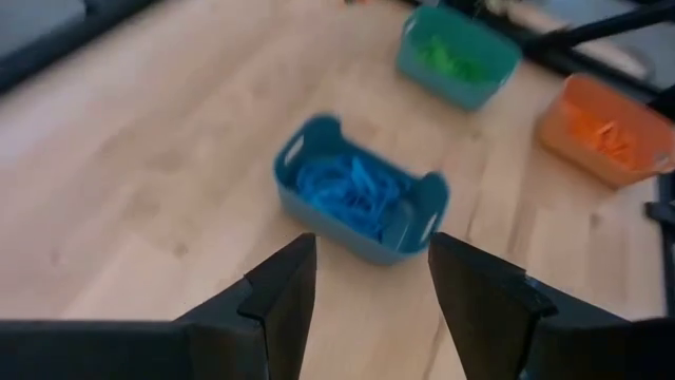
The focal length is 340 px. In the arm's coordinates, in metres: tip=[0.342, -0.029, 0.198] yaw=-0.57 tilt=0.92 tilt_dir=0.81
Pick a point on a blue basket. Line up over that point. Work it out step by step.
Blue basket: pixel (317, 141)
Going straight down, the gripper lands at: (294, 344)
Gap right in the image ~ 0.008 m
Gap up in the image ~ 0.187 m
Image right, in the arm's axes = (cos(yaw), sin(yaw)) = (cos(-0.57), sin(-0.57)) = (0.842, -0.540)
Image up, in the arm's axes = (-sin(yaw), cos(yaw)) = (0.540, 0.842)
Move = gap right * image right + gap up * image up = 0.008 * (0.842, -0.540) + 0.187 * (0.540, 0.842) = (0.108, 0.153) m
Goal = tip + move = (0.342, -0.029) + (0.108, 0.153) = (0.450, 0.124) m
Length of the move = sqrt(0.108**2 + 0.153**2) = 0.187 m
Lined up before the move (within 0.02 m)? 0.187 >= 0.02, so no
